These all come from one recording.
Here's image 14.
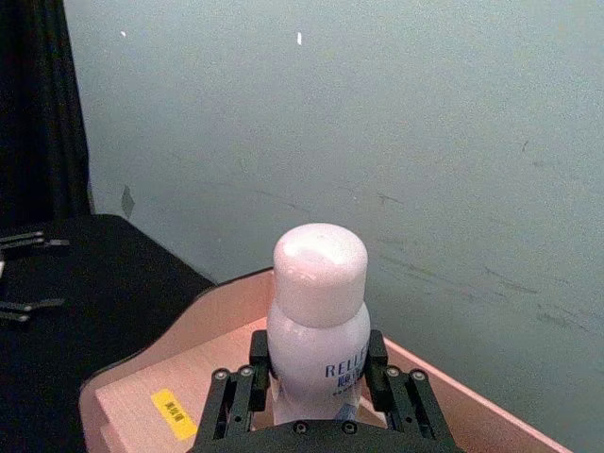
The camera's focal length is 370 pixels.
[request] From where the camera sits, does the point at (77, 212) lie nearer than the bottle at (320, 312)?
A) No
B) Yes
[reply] A
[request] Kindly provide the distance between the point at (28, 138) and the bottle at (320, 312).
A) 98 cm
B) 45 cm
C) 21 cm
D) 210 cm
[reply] A
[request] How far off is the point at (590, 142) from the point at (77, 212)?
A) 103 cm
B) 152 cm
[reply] A
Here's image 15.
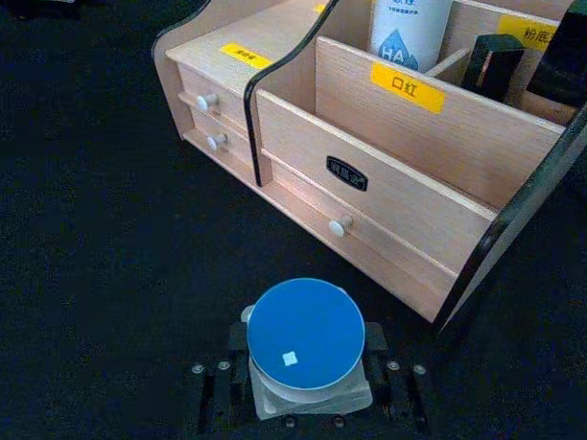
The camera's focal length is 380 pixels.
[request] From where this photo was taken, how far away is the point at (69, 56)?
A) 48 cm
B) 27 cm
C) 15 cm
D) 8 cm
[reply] A
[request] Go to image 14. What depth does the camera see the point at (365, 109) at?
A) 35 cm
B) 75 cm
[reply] A
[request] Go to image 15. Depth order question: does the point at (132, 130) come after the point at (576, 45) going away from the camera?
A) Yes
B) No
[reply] A
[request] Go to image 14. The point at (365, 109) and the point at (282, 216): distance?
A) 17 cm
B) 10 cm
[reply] A
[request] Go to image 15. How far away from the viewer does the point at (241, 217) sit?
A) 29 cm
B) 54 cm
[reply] A
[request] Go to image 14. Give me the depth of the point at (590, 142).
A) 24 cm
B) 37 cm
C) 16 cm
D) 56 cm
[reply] A
